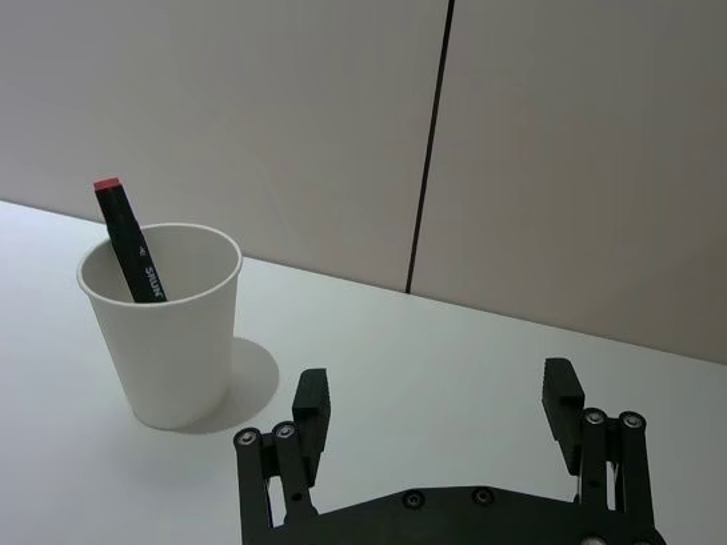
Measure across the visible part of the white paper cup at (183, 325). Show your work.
True span ≈ 12.9 cm
Endpoints: (143, 227), (217, 405)
Span in the image = √((217 - 143)² + (405 - 227)²) = 193 px
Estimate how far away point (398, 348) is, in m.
0.441
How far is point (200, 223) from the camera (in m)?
0.513
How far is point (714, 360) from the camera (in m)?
0.474
